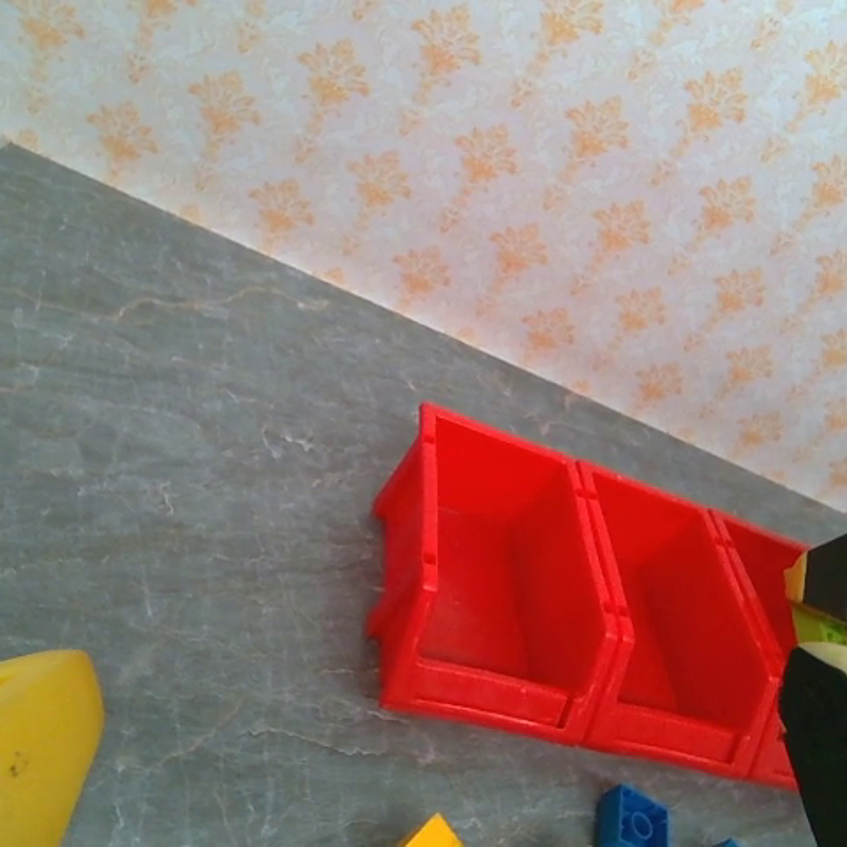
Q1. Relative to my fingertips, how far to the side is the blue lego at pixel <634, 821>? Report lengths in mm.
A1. 110 millimeters right.

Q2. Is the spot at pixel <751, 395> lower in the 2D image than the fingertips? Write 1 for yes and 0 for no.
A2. 0.

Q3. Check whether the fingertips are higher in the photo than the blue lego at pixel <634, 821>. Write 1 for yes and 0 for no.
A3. 1.

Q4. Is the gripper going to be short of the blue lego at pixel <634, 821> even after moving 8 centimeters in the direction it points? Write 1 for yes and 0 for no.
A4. 1

